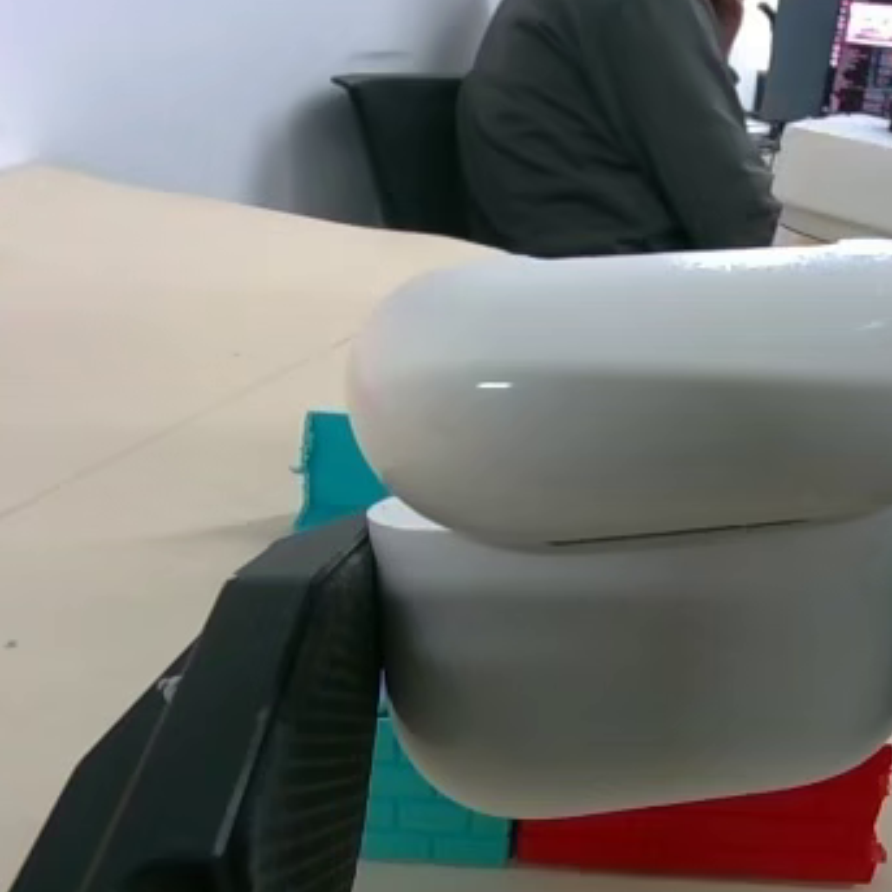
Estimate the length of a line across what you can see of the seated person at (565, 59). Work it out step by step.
Actual span ≈ 25.3 cm
Opposite edges: (475, 64), (727, 51)
Apparent span = √((727 - 475)² + (64 - 51)²) = 252 px
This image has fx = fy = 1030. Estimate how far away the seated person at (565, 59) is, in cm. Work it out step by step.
Distance from the camera = focal length · actual span / apparent span = 1030 · 25.3 / 252 = 103.4 cm
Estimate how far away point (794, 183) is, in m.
0.20
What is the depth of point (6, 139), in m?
0.75
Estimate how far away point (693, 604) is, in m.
0.09
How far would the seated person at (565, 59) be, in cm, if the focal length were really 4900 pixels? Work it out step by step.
Distance from the camera = focal length · actual span / apparent span = 4900 · 25.3 / 252 = 491.9 cm
